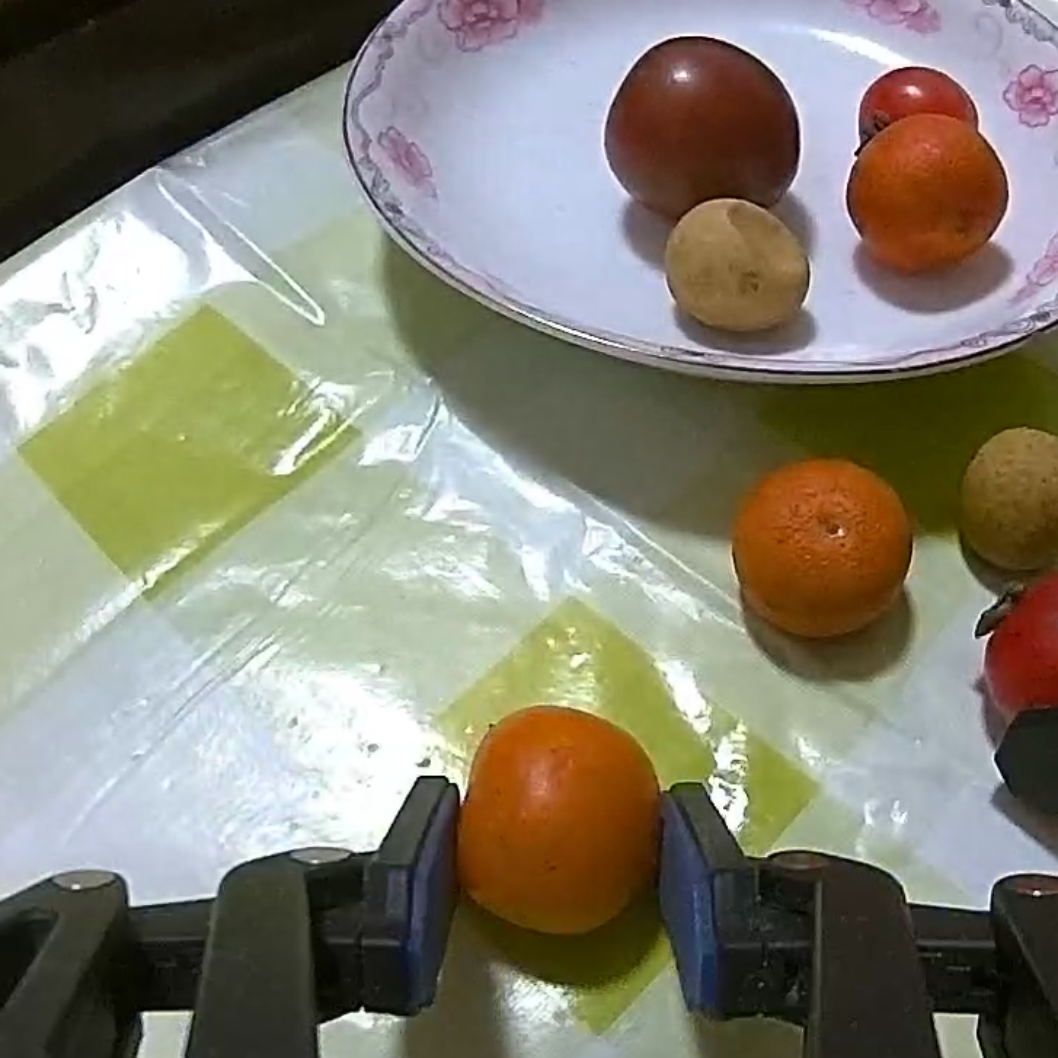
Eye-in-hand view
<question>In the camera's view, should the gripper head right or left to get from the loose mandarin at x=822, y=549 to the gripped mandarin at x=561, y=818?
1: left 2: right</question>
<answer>1</answer>
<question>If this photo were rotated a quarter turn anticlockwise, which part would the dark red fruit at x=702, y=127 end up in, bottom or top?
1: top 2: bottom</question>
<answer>1</answer>
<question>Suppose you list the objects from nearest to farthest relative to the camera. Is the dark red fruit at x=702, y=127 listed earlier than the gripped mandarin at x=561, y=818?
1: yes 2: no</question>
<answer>2</answer>
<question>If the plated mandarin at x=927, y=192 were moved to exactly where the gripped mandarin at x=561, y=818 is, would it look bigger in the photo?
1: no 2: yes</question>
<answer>2</answer>
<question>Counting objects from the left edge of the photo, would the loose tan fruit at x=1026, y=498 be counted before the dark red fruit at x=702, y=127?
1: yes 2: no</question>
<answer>2</answer>
